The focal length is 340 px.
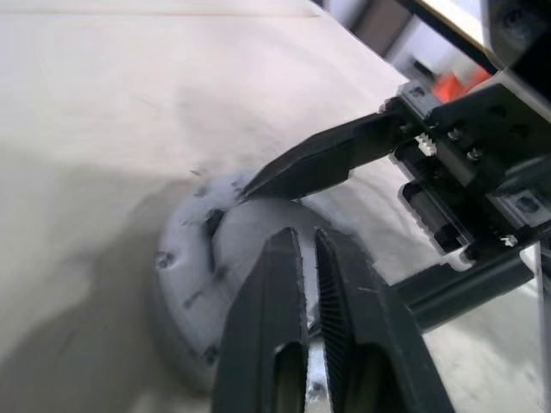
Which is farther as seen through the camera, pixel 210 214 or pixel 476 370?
pixel 476 370

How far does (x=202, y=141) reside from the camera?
20.0 cm

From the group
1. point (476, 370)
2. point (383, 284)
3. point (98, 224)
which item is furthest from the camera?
point (476, 370)

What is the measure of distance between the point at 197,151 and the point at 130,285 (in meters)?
0.091

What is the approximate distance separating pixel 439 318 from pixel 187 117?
0.575ft

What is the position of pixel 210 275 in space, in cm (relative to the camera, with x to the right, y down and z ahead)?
(-2.1, 2.2, 10.8)

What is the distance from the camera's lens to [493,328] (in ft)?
0.687

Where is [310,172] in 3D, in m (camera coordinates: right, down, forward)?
(0.015, -0.014, 0.138)

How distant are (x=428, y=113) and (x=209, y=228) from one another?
0.304ft

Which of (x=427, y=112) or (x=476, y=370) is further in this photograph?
(x=476, y=370)

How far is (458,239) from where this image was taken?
0.402 feet

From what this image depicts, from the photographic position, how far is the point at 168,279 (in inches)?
4.04

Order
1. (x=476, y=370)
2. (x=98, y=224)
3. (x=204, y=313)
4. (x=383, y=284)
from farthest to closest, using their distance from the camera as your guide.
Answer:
(x=476, y=370), (x=98, y=224), (x=204, y=313), (x=383, y=284)

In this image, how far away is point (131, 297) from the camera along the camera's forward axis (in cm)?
12.7

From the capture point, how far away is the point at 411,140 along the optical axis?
14.3 centimetres

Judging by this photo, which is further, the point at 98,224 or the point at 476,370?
the point at 476,370

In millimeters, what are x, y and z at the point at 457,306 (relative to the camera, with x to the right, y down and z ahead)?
(57, 31, 102)

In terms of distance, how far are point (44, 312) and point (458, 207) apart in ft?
0.504

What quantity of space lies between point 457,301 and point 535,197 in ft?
0.152

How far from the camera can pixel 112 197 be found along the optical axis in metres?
0.150

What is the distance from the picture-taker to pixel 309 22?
1.404ft

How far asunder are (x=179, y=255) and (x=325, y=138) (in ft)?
0.237

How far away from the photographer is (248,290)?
7.0 centimetres
